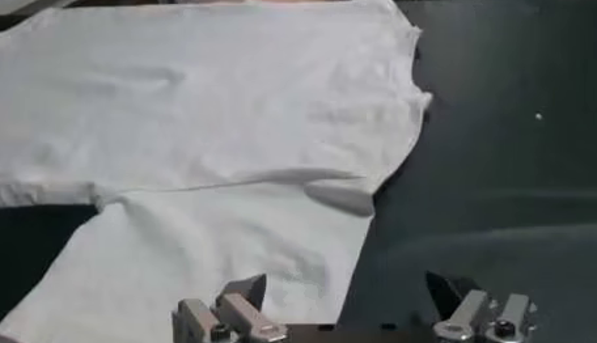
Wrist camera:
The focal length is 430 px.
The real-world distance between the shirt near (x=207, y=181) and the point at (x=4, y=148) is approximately 8 inches.
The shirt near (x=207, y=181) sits 14 inches from the camera.
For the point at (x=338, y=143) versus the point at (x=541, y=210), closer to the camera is the point at (x=541, y=210).
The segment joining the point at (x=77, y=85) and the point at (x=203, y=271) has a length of 14 inches.
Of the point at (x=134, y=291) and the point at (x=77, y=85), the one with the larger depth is the point at (x=77, y=85).
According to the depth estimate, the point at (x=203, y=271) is 11 inches from the camera.
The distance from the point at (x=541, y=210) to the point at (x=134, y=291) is 11 inches.
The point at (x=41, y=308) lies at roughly 10 inches from the camera.
